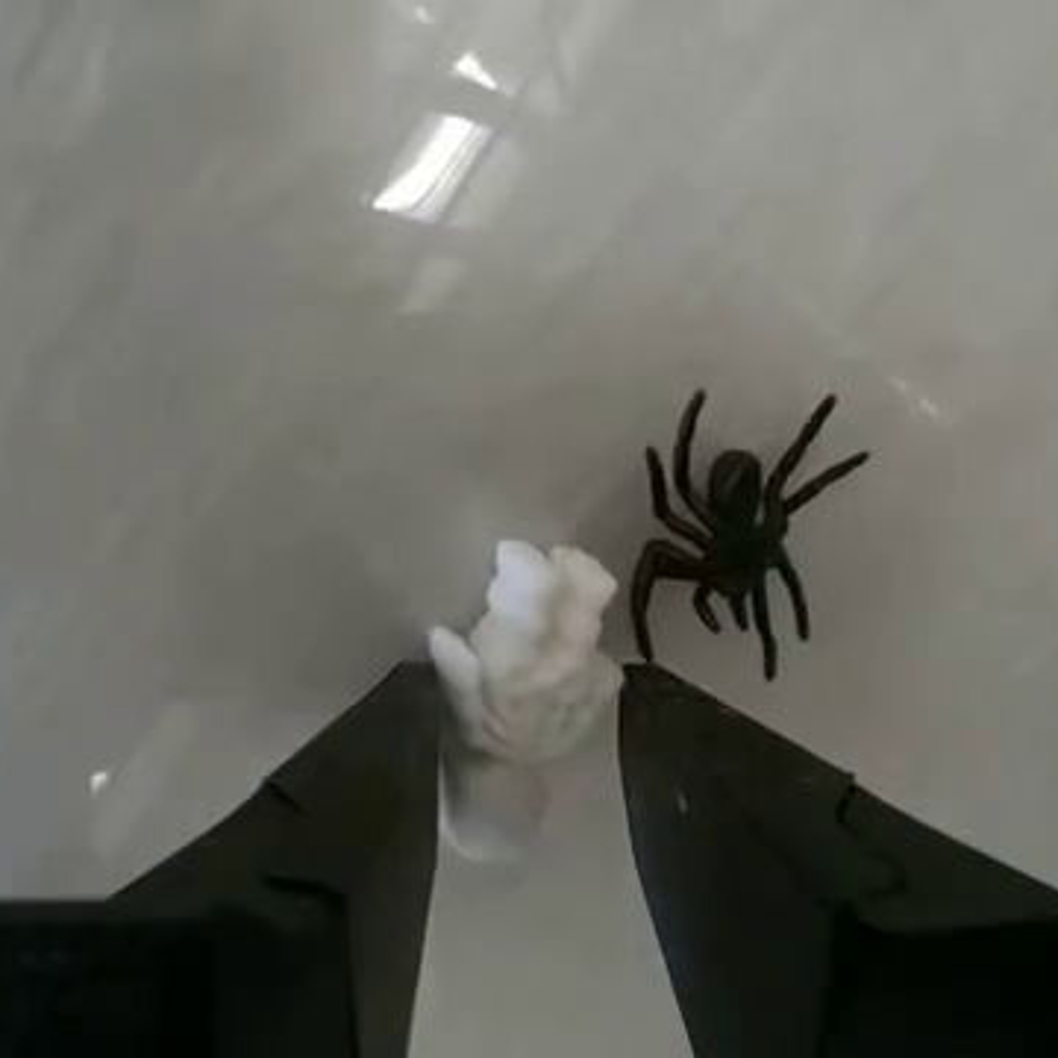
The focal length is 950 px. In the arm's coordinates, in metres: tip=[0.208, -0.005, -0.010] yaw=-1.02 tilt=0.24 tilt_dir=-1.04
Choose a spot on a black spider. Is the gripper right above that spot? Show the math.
Black spider: pixel (739, 524)
Where the gripper would land: (531, 703)
Error right in the image ≈ 0.023 m
Error up in the image ≈ 0.020 m
Image right, in the arm's axes = (cos(yaw), sin(yaw)) = (cos(-1.02), sin(-1.02)) = (0.523, -0.852)
Image up, in the arm's axes = (-sin(yaw), cos(yaw)) = (0.852, 0.523)
Move = error right × image right + error up × image up = 0.023 × (0.523, -0.852) + 0.020 × (0.852, 0.523) = (0.029, -0.009) m
Goal = tip + move = (0.208, -0.005) + (0.029, -0.009) = (0.237, -0.014) m
Distance to move = √(0.029² + (-0.009)²) = 0.030 m
Lined up (within 0.02 m)? 0.030 ≥ 0.02, so no
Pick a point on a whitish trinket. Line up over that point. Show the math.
Whitish trinket: pixel (524, 662)
Where the gripper would land: (531, 703)
Error right in the image ≈ -0.004 m
Error up in the image ≈ 0.009 m
Image right, in the arm's axes = (cos(yaw), sin(yaw)) = (cos(-1.02), sin(-1.02)) = (0.523, -0.852)
Image up, in the arm's axes = (-sin(yaw), cos(yaw)) = (0.852, 0.523)
Move = error right × image right + error up × image up = -0.004 × (0.523, -0.852) + 0.009 × (0.852, 0.523) = (0.006, 0.008) m
Goal = tip + move = (0.208, -0.005) + (0.006, 0.008) = (0.214, 0.003) m
Distance to move = √(0.006² + 0.008²) = 0.010 m
Already lined up (within 0.02 m)? 0.010 < 0.02, so yes
